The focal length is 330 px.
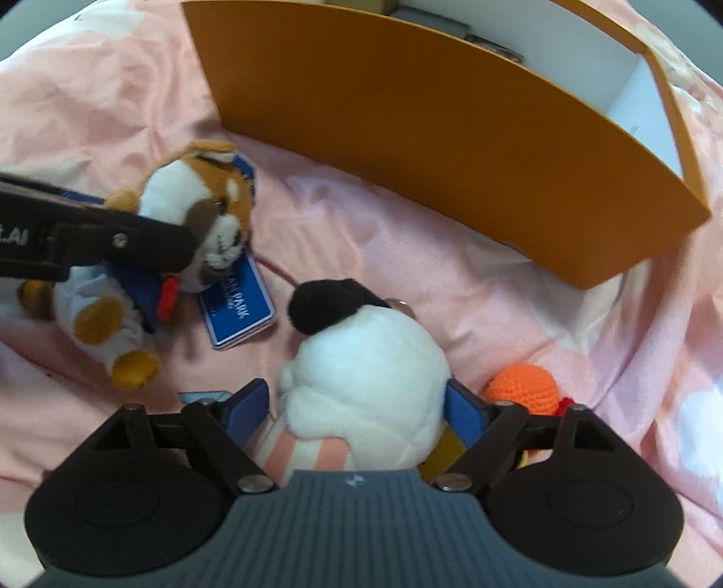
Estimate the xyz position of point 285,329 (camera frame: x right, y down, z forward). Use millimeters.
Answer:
(-38, 13, 172)

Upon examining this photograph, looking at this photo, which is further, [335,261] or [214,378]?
[335,261]

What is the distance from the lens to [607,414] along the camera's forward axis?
0.154m

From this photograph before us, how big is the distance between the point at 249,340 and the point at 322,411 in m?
0.072

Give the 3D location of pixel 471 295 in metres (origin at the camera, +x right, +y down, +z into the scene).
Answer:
(0.067, -0.005, 0.192)

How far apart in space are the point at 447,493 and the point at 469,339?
0.142m

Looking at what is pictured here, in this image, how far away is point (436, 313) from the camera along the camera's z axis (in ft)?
0.613

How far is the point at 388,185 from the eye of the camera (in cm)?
20.8

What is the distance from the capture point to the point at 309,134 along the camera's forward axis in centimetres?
19.4

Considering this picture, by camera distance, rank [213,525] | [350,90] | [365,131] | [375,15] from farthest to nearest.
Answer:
[365,131], [350,90], [375,15], [213,525]

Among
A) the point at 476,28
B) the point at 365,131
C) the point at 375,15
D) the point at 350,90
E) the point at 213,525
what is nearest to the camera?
the point at 213,525

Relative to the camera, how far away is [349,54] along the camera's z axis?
0.130m

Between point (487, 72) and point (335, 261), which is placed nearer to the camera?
point (487, 72)

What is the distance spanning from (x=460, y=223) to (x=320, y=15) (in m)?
0.148

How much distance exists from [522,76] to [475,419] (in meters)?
0.133

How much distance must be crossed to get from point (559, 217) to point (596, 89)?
0.208 metres

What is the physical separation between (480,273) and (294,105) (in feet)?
0.500

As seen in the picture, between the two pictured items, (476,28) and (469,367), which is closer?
(469,367)

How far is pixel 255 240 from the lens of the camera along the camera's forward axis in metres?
0.182

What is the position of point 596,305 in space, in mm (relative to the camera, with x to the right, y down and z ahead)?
(174, 1, 202)

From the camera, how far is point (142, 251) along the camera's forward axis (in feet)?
0.317

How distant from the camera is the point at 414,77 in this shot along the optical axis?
129mm

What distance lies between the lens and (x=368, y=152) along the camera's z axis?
0.189 metres
